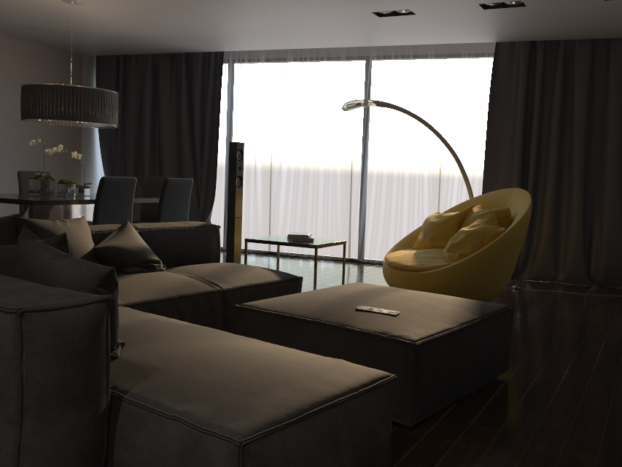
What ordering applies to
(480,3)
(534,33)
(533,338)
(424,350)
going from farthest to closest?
(534,33) → (480,3) → (533,338) → (424,350)

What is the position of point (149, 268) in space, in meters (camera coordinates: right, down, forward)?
(-0.92, 0.20, 3.77)

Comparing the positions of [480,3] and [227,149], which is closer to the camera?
[480,3]

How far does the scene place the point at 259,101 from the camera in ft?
26.9

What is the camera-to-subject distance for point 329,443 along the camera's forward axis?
1.85m

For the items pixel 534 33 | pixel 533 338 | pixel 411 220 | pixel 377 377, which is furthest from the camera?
pixel 411 220

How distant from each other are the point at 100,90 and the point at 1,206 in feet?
9.56

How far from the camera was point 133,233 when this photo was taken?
3.96 metres

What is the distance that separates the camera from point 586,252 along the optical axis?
654 centimetres

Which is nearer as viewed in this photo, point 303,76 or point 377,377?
point 377,377

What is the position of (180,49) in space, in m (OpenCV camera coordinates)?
(-1.58, -2.24, 7.93)

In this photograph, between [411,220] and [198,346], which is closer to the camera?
[198,346]

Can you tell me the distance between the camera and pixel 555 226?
258 inches

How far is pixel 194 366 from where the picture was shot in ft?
6.84

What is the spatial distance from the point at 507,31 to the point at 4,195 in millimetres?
4772

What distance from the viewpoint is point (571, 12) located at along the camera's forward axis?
5.18 m

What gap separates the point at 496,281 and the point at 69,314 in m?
3.59

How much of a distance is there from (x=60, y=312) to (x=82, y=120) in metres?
4.30

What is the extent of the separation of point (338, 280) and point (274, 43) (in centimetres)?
280

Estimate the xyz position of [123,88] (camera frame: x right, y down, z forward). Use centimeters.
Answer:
(-251, -195, 883)

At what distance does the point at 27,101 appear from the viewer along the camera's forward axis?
18.6ft

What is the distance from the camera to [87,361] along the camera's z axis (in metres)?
1.78

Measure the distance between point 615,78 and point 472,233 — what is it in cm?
270
